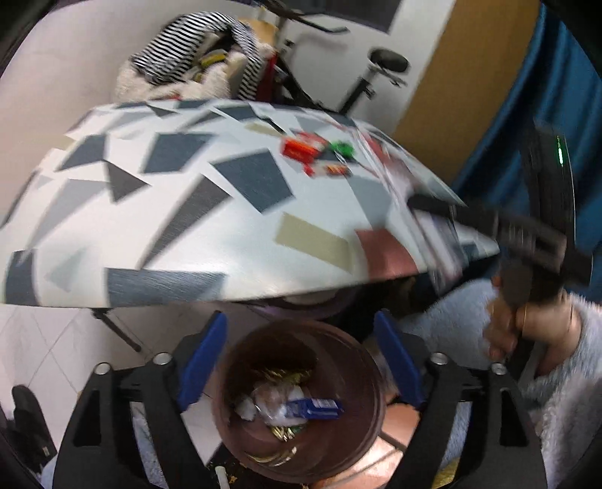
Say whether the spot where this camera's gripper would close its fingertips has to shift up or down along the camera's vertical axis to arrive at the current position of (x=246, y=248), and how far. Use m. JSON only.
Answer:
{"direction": "up", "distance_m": 0.036}

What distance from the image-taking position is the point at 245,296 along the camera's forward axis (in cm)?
19.8

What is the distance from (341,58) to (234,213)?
1.389 meters

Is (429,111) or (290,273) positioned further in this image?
(429,111)

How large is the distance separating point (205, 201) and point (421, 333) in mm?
407

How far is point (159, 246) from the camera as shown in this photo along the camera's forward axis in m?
0.193

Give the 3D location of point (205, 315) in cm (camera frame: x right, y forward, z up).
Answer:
(-28.6, 65.0, -19.9)

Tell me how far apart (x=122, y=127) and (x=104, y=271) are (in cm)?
36.9

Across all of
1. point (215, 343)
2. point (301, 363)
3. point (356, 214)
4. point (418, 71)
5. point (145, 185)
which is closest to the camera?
point (215, 343)

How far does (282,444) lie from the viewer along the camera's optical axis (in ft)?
1.286

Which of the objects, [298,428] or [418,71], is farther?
[418,71]

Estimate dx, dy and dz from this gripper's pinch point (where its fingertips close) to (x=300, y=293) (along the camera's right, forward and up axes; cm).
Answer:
(0.1, 9.2, -0.7)

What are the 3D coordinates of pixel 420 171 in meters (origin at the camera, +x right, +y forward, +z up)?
(0.320, 0.529, 0.208)

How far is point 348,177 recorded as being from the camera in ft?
1.215

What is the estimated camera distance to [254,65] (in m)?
0.642

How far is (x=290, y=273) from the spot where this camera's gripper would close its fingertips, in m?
0.091

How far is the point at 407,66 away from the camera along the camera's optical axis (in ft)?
2.480

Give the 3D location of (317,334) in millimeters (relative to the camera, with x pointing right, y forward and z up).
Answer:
(30, 363, -138)

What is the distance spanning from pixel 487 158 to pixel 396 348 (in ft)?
2.789

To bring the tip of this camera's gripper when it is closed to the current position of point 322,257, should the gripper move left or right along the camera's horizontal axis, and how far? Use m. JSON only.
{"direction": "right", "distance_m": 0.024}

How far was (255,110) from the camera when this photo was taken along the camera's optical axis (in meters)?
0.506

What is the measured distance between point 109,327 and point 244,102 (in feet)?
2.185

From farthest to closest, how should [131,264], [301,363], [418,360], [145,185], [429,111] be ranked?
[429,111]
[301,363]
[145,185]
[131,264]
[418,360]

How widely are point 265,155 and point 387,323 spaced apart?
0.326 metres

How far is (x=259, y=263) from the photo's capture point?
0.705 feet

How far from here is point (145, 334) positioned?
544 mm
